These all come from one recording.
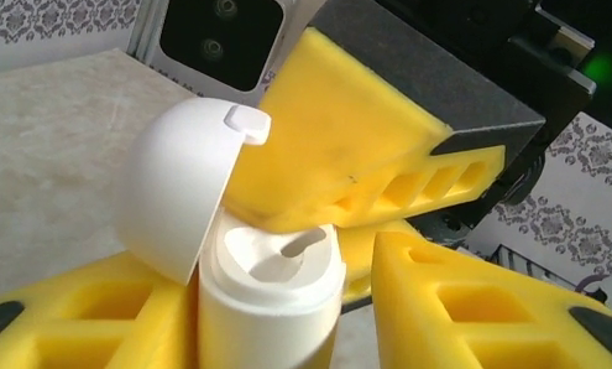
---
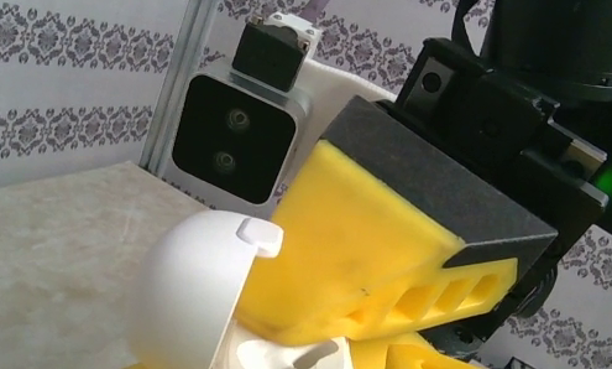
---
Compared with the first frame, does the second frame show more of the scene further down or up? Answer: Up.
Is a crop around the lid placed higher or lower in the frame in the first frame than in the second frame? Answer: Higher.
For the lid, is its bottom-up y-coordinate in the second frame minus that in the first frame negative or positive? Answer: Negative.
